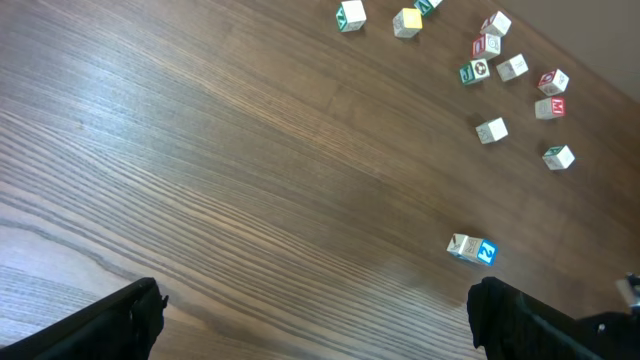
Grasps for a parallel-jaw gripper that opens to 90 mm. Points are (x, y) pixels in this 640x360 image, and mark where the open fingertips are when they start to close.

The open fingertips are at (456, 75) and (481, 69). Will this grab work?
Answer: Yes

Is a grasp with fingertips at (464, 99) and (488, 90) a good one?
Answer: No

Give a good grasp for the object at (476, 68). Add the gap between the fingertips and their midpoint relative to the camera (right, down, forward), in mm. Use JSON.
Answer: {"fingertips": [[461, 54], [480, 91]], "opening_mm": 68, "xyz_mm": [248, -176, 530]}

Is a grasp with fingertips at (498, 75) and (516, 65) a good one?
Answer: Yes

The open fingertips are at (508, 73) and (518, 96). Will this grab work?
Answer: No

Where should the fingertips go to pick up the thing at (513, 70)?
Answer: [[503, 58], [513, 81]]

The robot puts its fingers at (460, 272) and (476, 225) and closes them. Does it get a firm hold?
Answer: Yes

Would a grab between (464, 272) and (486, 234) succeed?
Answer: Yes

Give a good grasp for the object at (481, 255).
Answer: [[467, 274], [480, 227]]

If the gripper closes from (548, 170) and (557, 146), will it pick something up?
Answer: Yes

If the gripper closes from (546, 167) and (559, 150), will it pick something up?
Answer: Yes

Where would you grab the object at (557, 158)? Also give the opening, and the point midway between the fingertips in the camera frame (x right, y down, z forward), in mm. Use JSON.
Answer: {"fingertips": [[544, 139], [564, 174]], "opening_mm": 74, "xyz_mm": [414, -42, 569]}

